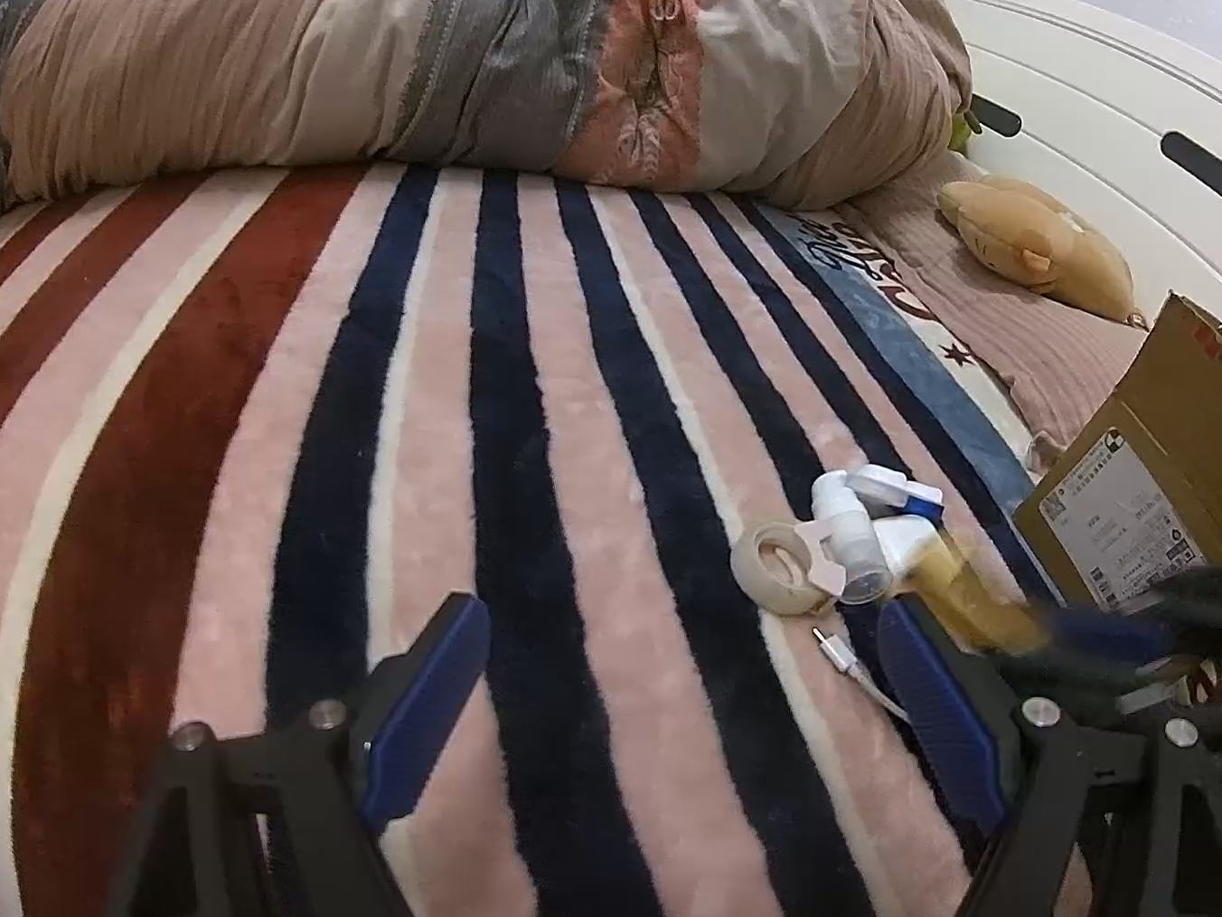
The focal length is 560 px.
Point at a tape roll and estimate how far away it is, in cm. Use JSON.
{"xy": [779, 571], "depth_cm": 20.6}
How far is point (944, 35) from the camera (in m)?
0.504
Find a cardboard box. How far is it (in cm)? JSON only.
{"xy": [1136, 522], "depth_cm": 22.1}
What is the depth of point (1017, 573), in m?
0.266
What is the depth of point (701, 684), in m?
0.169
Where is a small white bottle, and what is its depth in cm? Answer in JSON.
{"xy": [855, 546], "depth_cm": 21.9}
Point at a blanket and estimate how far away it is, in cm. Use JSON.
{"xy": [267, 411], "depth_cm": 17.9}
